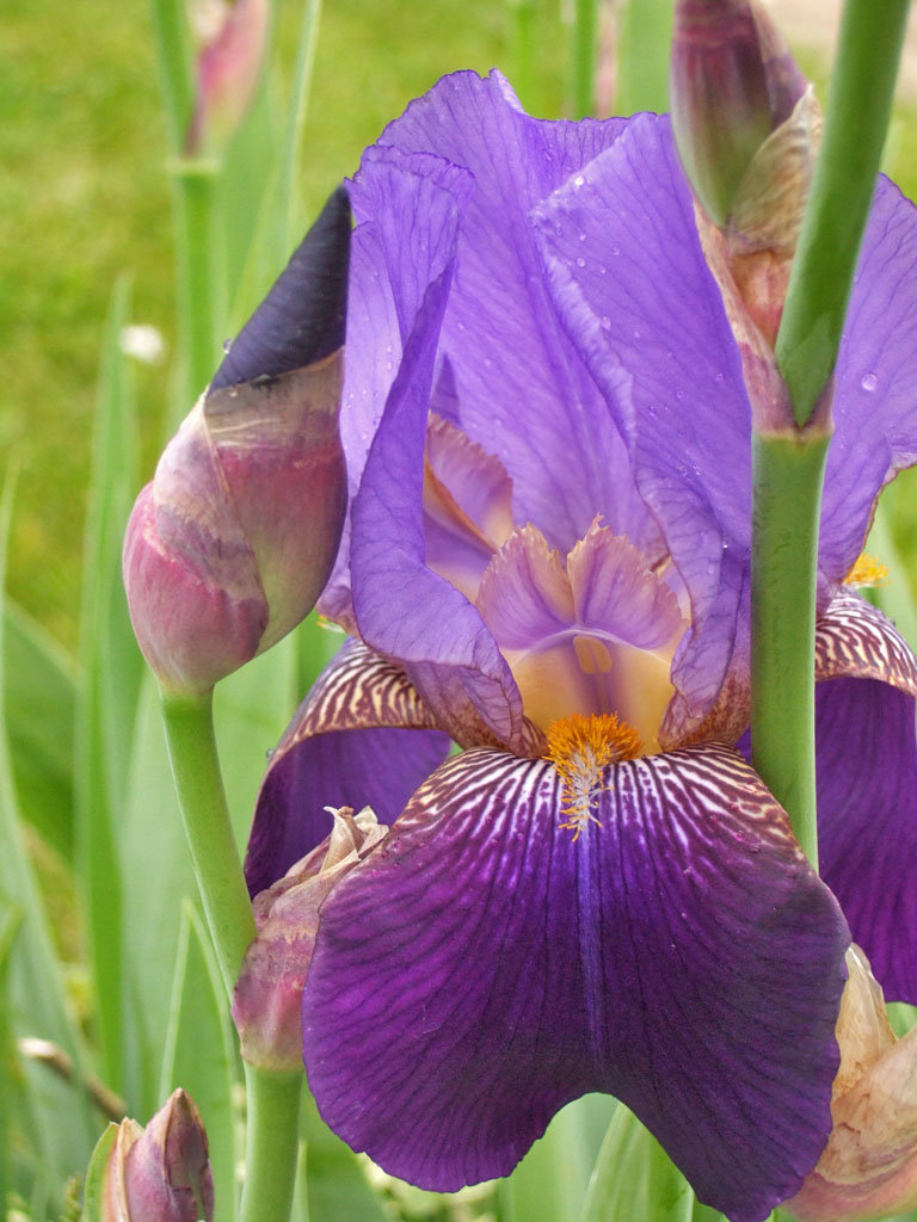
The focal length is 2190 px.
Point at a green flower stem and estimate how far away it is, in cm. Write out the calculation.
Location: (785, 623)
Edges: (785, 437), (814, 865)
Apparent size = sqrt((814 - 785)^2 + (865 - 437)^2) = 429 px
Real size ≈ 4.6 cm
Distance = focal length * real size / apparent size = 2190 * 4.6 / 429 = 23.5 cm
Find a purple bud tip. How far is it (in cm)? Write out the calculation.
Location: (299, 306)
Edges: (213, 392), (348, 198)
Apparent size = sqrt((348 - 213)^2 + (392 - 198)^2) = 236 px
Real size ≈ 2.5 cm
Distance = focal length * real size / apparent size = 2190 * 2.5 / 236 = 23.2 cm
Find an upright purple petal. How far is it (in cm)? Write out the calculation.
Location: (662, 374)
Edges: (617, 140), (706, 711)
Apparent size = sqrt((706 - 617)^2 + (711 - 140)^2) = 578 px
Real size ≈ 7.1 cm
Distance = focal length * real size / apparent size = 2190 * 7.1 / 578 = 26.9 cm
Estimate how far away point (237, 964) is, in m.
0.26
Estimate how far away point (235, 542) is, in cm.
24.3
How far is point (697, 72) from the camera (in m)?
0.22
